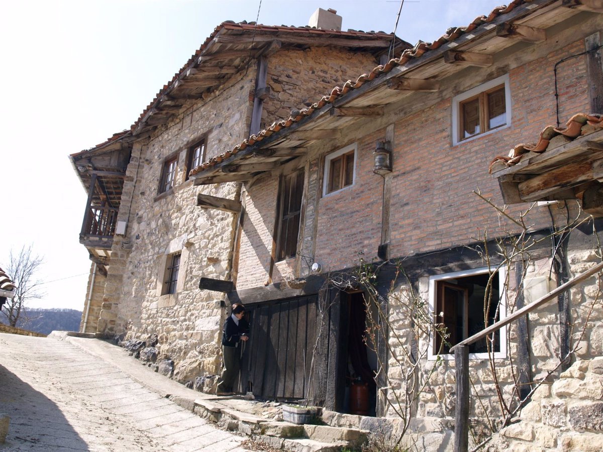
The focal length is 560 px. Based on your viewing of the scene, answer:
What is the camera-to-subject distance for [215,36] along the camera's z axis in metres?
10.7

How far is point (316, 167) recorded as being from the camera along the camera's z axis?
28.9 feet

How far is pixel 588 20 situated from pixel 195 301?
26.2 feet

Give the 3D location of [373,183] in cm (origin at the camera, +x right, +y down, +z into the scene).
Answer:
(99, -58, 765)

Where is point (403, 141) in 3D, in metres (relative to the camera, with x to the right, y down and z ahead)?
(1.34, -1.12, 7.39)

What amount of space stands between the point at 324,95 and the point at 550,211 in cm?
739

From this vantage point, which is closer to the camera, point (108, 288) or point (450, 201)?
point (450, 201)

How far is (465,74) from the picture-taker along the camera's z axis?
22.2 feet

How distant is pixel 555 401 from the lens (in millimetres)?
4406

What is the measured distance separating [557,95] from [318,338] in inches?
168

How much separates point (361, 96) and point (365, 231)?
1782mm

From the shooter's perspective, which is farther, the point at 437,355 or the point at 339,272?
the point at 339,272

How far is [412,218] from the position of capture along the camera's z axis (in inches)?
271

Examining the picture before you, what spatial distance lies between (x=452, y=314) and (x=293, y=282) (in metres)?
2.62

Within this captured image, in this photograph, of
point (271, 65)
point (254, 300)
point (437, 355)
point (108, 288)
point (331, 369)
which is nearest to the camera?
point (437, 355)

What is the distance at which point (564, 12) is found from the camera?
5.55 meters

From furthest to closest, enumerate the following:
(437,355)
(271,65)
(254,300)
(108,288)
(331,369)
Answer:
(108,288) > (271,65) > (254,300) > (331,369) > (437,355)

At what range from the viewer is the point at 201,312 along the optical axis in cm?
1055

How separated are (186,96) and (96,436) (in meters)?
8.93

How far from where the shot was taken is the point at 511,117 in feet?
20.1

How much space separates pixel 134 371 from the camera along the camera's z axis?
10.5 metres

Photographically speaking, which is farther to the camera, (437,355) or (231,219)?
(231,219)

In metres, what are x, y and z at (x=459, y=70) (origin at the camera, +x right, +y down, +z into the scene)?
(1.91, -1.89, 6.78)
